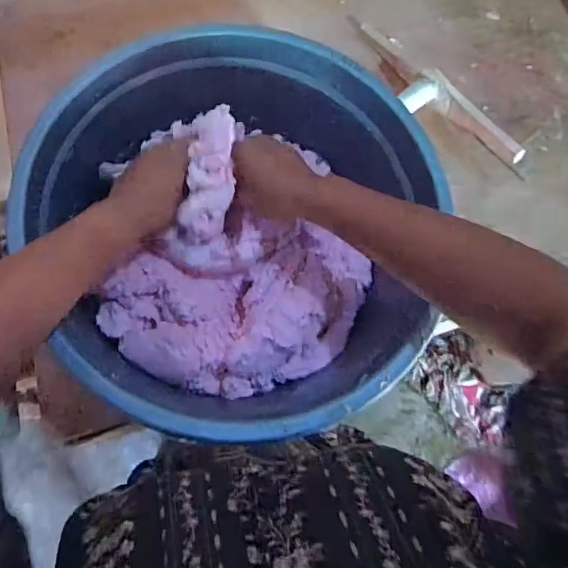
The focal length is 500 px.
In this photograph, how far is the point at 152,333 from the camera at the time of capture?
523mm

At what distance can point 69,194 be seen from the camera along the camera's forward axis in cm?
49.5

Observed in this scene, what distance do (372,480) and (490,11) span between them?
76.7cm

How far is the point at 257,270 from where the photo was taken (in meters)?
0.551

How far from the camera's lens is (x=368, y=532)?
30.3cm

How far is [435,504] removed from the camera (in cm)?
32.2

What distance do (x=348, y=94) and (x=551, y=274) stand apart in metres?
0.275

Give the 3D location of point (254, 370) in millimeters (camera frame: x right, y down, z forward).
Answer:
(-35, 80, 525)

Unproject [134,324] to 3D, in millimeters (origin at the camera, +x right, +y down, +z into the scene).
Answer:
(-160, 38, 517)

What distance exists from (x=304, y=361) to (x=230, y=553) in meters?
0.270

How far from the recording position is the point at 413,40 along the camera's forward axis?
780mm

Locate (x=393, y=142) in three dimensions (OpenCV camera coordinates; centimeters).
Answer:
(11.1, -15.4, 52.6)

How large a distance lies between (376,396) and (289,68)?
35.9 centimetres

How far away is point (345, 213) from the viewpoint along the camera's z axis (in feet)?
1.442

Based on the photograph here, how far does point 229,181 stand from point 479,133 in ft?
1.250

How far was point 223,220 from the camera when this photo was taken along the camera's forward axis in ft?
1.654

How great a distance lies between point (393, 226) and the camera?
1.385 ft

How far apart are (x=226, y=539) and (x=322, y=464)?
3.15 inches
